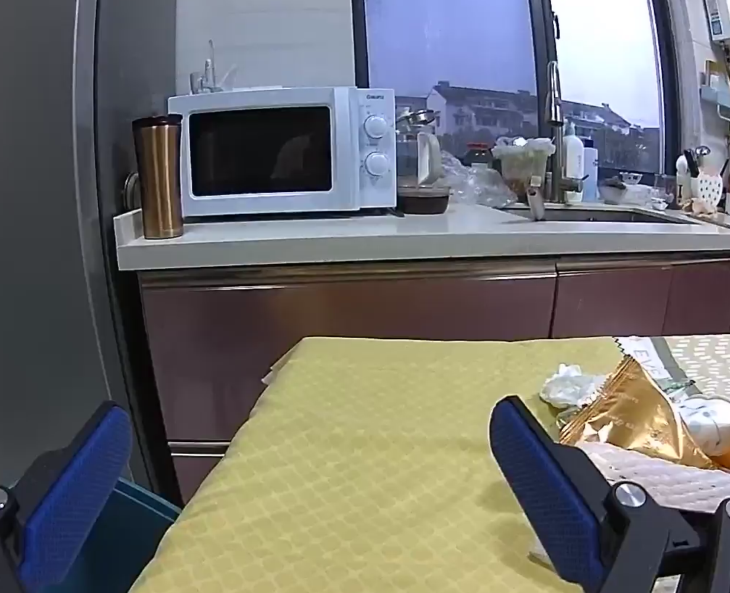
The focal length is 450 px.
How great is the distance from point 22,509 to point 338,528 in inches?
7.86

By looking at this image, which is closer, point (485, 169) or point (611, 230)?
point (611, 230)

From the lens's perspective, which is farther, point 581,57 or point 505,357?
point 581,57

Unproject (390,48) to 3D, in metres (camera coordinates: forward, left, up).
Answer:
(1.246, -0.098, 0.768)

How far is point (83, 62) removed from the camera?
0.49m

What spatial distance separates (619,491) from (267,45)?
1274 mm

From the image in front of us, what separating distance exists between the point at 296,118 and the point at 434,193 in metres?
0.34

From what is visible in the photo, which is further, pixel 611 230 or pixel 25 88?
pixel 611 230

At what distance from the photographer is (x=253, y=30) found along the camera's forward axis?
3.443ft

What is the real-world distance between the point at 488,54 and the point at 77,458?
1.56 metres

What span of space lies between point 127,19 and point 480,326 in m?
0.86

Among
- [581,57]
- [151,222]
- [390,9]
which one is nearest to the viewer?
[151,222]

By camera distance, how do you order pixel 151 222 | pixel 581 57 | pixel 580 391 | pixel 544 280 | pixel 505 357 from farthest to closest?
1. pixel 581 57
2. pixel 544 280
3. pixel 151 222
4. pixel 505 357
5. pixel 580 391

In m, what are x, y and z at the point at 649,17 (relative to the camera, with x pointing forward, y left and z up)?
(1.388, -1.315, 1.188)

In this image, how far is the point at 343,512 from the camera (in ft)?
0.79

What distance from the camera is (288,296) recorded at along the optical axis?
2.288 feet

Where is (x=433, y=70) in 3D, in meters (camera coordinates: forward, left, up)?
(1.287, -0.237, 0.712)

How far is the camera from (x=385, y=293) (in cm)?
72.1

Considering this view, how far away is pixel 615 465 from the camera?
19.8cm

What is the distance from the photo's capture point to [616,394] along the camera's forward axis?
0.25 m

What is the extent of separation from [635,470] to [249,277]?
23.67 inches

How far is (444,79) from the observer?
130.0cm

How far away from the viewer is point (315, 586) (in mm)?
186
